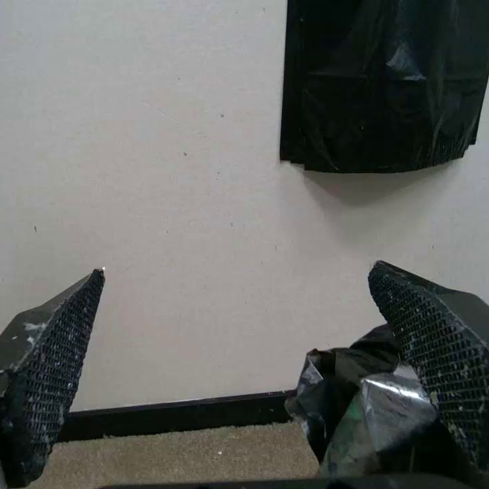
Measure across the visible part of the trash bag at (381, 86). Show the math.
Physical size: about 30.1 cm
Edge pixels: (284, 86), (485, 86)
Apparent size = 485 - 284 = 201 px
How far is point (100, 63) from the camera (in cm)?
48.7
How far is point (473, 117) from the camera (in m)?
0.502
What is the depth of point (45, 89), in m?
0.494
